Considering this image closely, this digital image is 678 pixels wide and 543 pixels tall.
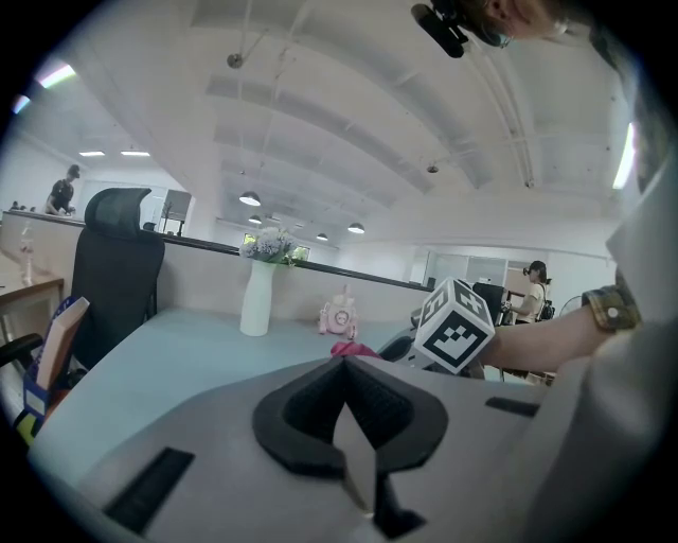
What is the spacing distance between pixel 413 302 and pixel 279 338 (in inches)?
35.58

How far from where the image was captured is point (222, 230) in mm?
4668

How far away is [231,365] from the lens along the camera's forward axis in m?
0.290

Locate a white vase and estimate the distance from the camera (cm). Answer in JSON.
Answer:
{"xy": [254, 301], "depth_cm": 44.9}

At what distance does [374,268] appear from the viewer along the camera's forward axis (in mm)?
4984

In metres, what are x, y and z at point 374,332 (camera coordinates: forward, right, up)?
(0.729, 0.162, -0.285)

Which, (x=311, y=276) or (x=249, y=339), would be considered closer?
(x=249, y=339)

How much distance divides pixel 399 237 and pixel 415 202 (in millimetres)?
1077

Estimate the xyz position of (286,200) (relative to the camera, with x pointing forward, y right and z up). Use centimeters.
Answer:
(495.9, -182.7, 244.0)

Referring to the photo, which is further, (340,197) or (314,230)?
(314,230)

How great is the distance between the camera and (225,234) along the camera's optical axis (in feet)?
15.465

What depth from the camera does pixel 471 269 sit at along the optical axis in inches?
152.72

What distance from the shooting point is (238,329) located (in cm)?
45.0

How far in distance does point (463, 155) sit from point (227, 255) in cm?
364.7

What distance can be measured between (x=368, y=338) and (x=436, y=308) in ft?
1.765

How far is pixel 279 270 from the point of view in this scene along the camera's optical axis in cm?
61.2

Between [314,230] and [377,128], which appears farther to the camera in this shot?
[314,230]

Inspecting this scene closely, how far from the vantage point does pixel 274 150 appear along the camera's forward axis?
2.984 metres
